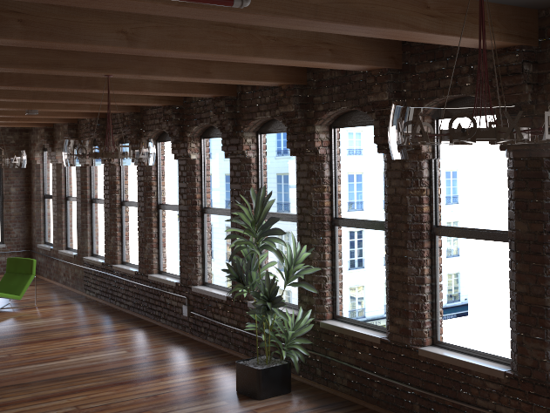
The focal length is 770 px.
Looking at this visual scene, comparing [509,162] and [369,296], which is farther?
[369,296]

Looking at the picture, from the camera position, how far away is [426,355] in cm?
665

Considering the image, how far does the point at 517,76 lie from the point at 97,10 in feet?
9.72

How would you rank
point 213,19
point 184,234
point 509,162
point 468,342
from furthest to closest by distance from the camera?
point 184,234 > point 468,342 > point 509,162 > point 213,19

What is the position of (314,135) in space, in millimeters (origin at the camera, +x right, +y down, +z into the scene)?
(402, -727, 7854)

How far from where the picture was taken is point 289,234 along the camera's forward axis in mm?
8704

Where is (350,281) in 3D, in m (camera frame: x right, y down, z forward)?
(0.76, 0.76, 7.80)

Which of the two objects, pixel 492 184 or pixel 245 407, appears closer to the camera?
pixel 492 184

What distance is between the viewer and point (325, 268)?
800cm

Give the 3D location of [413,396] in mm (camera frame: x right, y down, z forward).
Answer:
(1216, 1665, 6828)

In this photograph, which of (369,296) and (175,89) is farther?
(175,89)

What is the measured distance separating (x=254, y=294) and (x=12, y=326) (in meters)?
5.44

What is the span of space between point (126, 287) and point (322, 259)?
5321mm

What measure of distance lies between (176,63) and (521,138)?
15.7ft

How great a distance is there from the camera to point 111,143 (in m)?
6.58

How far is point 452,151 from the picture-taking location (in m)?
2.91

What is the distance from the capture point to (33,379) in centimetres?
865

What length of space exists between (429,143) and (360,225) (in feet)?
15.3

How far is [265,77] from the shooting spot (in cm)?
765

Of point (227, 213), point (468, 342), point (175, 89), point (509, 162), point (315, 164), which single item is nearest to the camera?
point (509, 162)

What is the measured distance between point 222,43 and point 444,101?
311cm

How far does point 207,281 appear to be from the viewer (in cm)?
1044

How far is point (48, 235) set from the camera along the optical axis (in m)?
16.6
